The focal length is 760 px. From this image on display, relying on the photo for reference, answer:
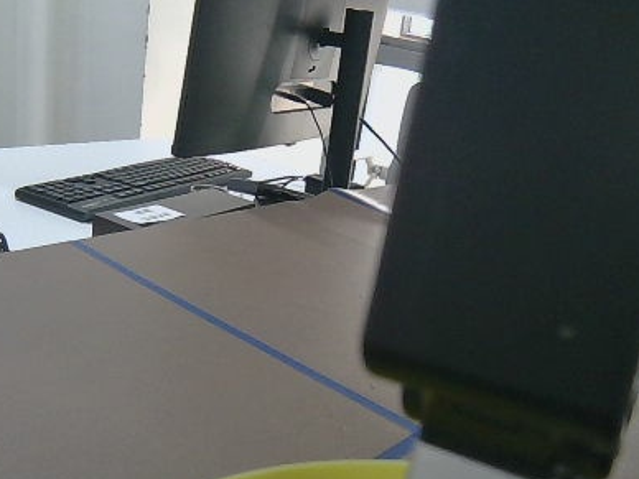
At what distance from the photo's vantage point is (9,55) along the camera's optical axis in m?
2.325

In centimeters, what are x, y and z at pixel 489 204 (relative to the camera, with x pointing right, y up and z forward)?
(2.5, 0.5, 11.2)

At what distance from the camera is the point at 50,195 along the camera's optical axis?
1091 mm

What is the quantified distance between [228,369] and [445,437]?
421 millimetres

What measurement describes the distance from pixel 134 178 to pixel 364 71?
1.341 feet

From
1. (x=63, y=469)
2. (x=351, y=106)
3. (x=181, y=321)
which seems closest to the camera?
(x=63, y=469)

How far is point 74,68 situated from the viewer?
228.8 centimetres

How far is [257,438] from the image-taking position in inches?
18.06

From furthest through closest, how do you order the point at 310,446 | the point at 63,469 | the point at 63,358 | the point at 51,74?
the point at 51,74 > the point at 63,358 > the point at 310,446 > the point at 63,469

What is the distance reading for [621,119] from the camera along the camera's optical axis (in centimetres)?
10.6

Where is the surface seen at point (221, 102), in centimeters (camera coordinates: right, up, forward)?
(-12.3, 17.0, 96.6)

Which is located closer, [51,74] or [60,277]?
[60,277]

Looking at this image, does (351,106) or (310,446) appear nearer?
(310,446)

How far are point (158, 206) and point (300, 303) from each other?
0.365 m

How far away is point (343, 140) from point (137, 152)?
51.7cm

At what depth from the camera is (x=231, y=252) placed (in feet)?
2.479

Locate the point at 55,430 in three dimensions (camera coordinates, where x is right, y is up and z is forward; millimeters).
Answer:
(-154, -111, 435)

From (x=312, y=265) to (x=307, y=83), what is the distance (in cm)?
44.9

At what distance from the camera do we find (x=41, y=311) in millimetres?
573

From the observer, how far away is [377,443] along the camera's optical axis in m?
0.476

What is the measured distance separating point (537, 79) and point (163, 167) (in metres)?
1.257

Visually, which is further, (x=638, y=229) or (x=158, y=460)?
(x=158, y=460)

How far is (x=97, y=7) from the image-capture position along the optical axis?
2203mm
